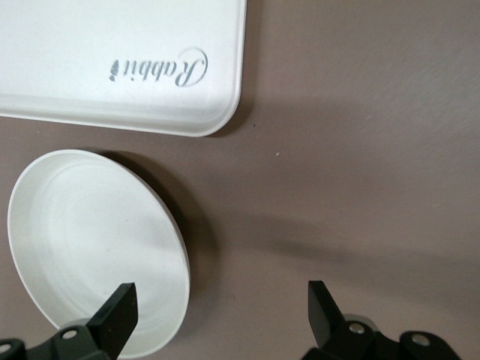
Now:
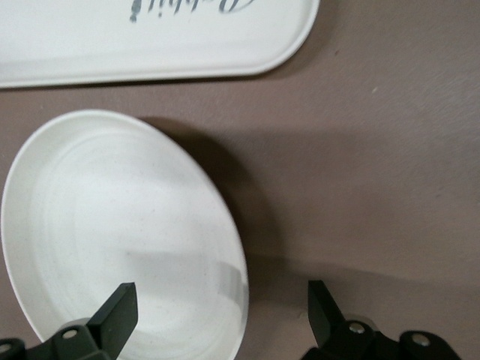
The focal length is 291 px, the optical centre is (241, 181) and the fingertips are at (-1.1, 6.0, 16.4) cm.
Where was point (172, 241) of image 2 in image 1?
[140, 242]
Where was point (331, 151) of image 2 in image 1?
[249, 189]
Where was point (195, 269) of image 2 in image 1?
[157, 263]
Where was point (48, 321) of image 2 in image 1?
[46, 297]
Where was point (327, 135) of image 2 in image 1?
[247, 179]
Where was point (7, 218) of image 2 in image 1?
[13, 219]
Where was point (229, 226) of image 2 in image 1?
[180, 236]
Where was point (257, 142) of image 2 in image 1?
[201, 179]
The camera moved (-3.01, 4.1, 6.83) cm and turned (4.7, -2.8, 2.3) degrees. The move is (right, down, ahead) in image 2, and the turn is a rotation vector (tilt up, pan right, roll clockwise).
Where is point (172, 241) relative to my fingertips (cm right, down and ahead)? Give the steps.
Match in image 1: (140, 242)
Lens distortion: small
With the camera's turn undone = (140, 242) rotated by (-4.7, 2.8, -2.3) degrees = (157, 270)
Disparity in y = 270 − 241 = 29 px
Pixels from centre = 270 − 181 = 89 px
Depth = (focal length × move down − pixels from centre × move ahead) ÷ disparity = (291 × 4.1 − 89 × 6.83) ÷ 29 = (1193.1 − 607.87) ÷ 29 = 585.23 ÷ 29 = 20.2 cm
Right of the camera = (x − centre x) × depth ÷ focal length = (172 − 241) × 20.2 ÷ 291 = -4.8 cm
Down from the camera = (y − centre y) × depth ÷ focal length = (241 − 181) × 20.2 ÷ 291 = 4.2 cm
From the fingertips = (right, down, depth) − fingertips = (-4.8, 4.2, 20.2) − (-1.1, 6.0, 16.4) = (-3.7, -1.8, 3.8) cm
If I closed now, would that point be between the fingertips? no
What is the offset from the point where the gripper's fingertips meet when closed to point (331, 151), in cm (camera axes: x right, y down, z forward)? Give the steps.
Match in image 1: (249, 189)
Lens distortion: small
With the camera's turn undone = (249, 189) rotated by (-4.7, 2.8, -2.3) degrees = (264, 212)
Disparity in x = 264 − 331 = -67 px
Pixels from centre = 264 − 241 = 23 px
Depth = (focal length × move right − pixels from centre × move ahead) ÷ disparity = (291 × (-3.01) − 23 × 6.83) ÷ (-67) = (-875.91 − 157.09) ÷ (-67) = -1033 ÷ (-67) = 15.4 cm
Right of the camera = (x − centre x) × depth ÷ focal length = (331 − 241) × 15.4 ÷ 291 = 4.8 cm
Down from the camera = (y − centre y) × depth ÷ focal length = (151 − 181) × 15.4 ÷ 291 = -1.6 cm
From the fingertips = (right, down, depth) − fingertips = (4.8, -1.6, 15.4) − (-1.1, 6.0, 16.4) = (5.9, -7.6, -1.0) cm
If I closed now, would that point be between the fingertips? no
